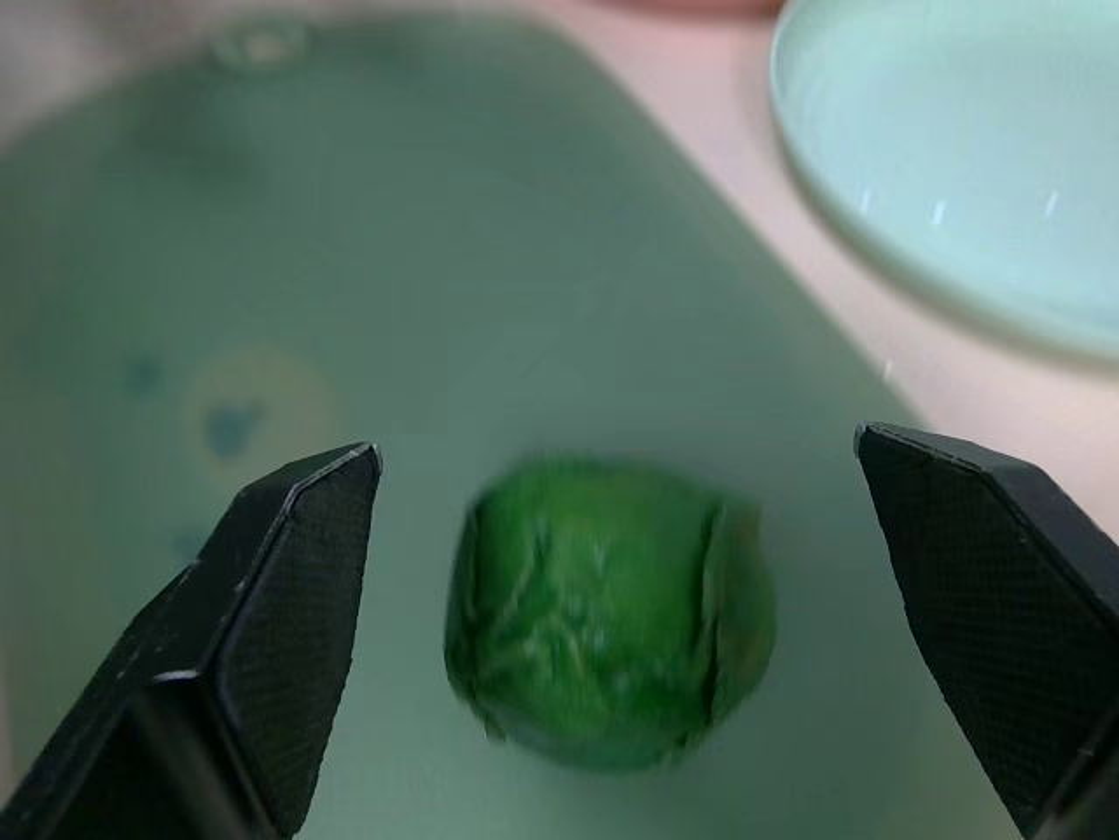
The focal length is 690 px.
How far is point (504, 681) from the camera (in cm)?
10.6
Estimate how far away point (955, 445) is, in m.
0.084
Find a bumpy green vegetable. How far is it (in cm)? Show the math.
Position in the image: (612, 604)
Edges: (584, 767), (638, 467)
Size in pixels = √((638 − 584)² + (767 − 467)²) = 305 px
Actual size ≈ 4.9 cm
Depth = focal length × actual size ÷ size in pixels = 690 × 4.9 ÷ 305 = 11.1 cm
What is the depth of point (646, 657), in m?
0.103
